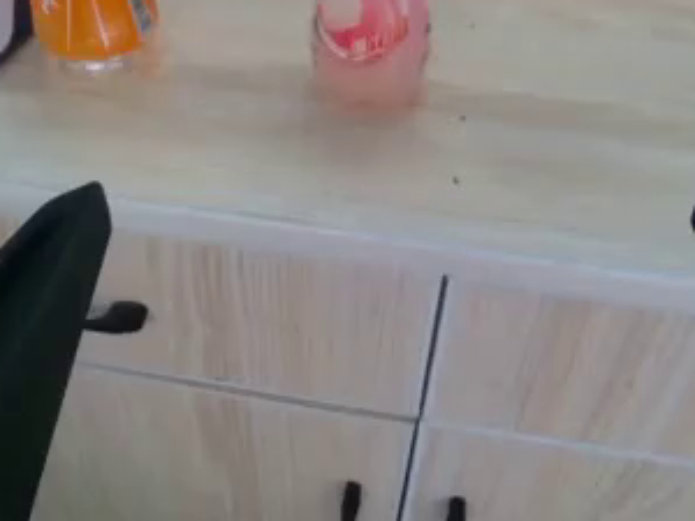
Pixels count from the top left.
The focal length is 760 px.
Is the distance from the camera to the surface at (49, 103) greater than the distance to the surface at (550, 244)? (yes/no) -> Yes.
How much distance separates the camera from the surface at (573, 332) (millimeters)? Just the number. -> 396
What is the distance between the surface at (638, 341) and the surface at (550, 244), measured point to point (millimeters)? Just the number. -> 74
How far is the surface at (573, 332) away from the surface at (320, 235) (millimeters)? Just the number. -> 141
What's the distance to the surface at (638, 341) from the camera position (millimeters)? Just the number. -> 393
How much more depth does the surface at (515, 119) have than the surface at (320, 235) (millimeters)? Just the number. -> 59
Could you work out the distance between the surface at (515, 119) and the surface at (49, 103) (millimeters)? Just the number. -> 266
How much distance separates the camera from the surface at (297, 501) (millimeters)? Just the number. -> 638
